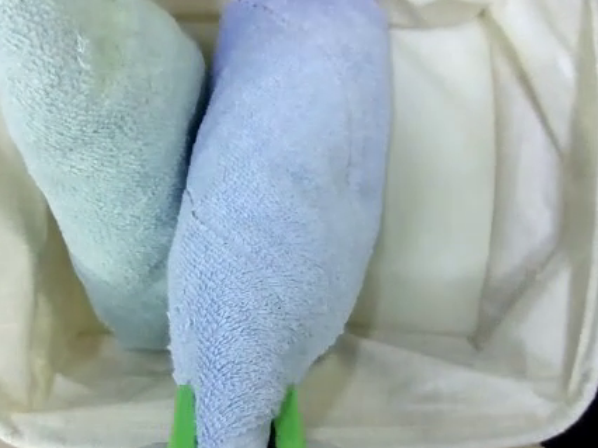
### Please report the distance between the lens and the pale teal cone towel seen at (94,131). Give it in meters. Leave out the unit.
0.150

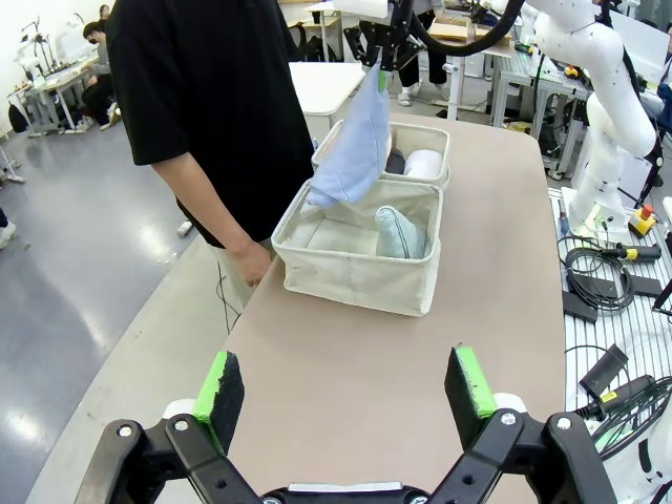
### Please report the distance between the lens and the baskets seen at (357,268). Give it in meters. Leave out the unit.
0.615

